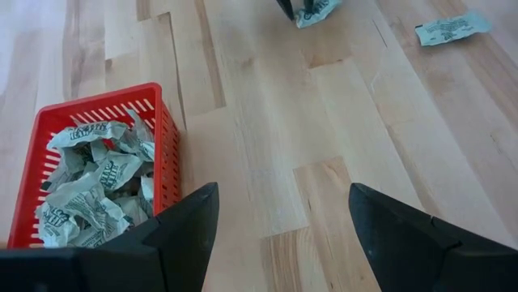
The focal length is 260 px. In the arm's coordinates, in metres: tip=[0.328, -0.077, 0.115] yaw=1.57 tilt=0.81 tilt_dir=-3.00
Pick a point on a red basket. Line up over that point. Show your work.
Red basket: pixel (99, 108)
Where the gripper would land: (295, 232)
Gap right in the picture ≈ -0.159 m
Gap up in the picture ≈ 0.098 m
Picture right, in the arm's axes = (cos(yaw), sin(yaw)) = (cos(1.57), sin(1.57)) = (0.001, 1.000)
Picture up, in the arm's axes = (-sin(yaw), cos(yaw)) = (-1.000, 0.001)
Move = gap right * picture right + gap up * picture up = -0.159 * (0.001, 1.000) + 0.098 * (-1.000, 0.001) = (-0.098, -0.159) m
Goal = tip + move = (0.328, -0.077) + (-0.098, -0.159) = (0.230, -0.236) m
Distance to move = sqrt((-0.098)^2 + (-0.159)^2) = 0.187 m
Lined up before the move (within 0.02 m)? 0.187 >= 0.02, so no
